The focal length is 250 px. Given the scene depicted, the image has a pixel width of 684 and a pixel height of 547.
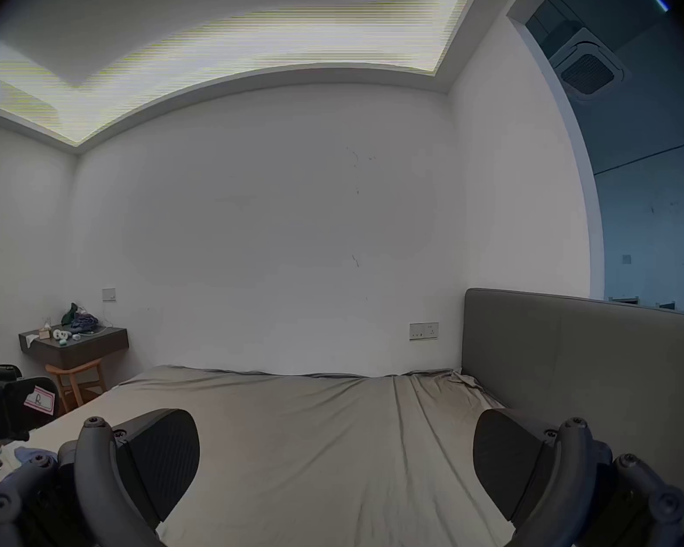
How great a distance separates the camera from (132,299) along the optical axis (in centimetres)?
131.3

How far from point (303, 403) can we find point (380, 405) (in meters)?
0.35

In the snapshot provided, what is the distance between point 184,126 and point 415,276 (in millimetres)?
1868

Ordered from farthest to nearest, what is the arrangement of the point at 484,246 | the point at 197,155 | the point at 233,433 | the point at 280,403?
the point at 197,155 > the point at 484,246 > the point at 280,403 > the point at 233,433

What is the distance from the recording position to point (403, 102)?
1.38m

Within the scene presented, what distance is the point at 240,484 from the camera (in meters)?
0.48

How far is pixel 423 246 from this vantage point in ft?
4.49

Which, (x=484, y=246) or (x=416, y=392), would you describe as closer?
(x=416, y=392)

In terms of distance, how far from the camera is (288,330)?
1344mm

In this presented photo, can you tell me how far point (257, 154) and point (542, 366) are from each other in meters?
1.75

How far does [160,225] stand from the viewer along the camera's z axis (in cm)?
132.6

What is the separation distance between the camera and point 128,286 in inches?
51.67

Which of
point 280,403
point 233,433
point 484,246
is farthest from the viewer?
point 484,246

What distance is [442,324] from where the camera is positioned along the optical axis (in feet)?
4.48

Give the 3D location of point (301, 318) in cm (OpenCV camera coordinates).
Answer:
(-22.6, 25.0, 134.7)

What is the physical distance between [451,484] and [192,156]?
2.07m

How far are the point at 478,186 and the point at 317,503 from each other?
1576 mm

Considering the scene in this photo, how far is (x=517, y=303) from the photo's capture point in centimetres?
85.3

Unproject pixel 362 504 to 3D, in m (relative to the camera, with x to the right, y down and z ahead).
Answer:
(0.057, 0.573, 0.433)

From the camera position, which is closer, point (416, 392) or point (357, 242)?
point (416, 392)

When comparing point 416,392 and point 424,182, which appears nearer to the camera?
point 416,392

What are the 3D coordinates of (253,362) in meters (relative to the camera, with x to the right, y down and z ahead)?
(-0.528, 0.519, 1.337)

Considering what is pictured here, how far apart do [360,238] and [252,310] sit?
734mm
